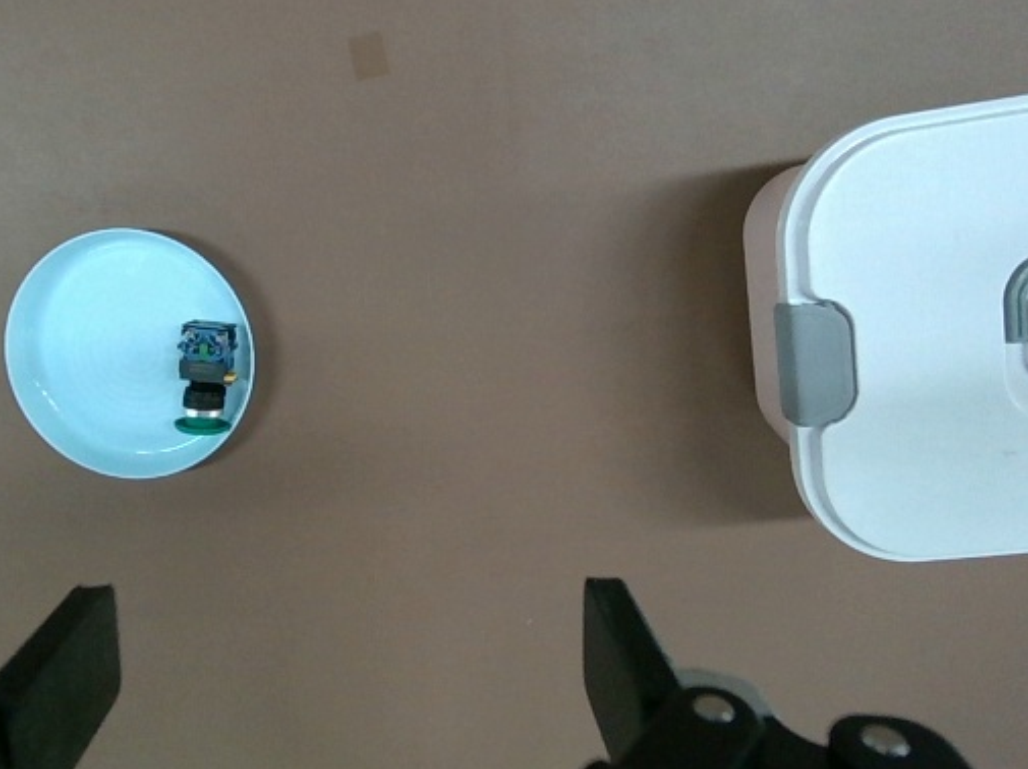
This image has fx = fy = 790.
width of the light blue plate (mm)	183
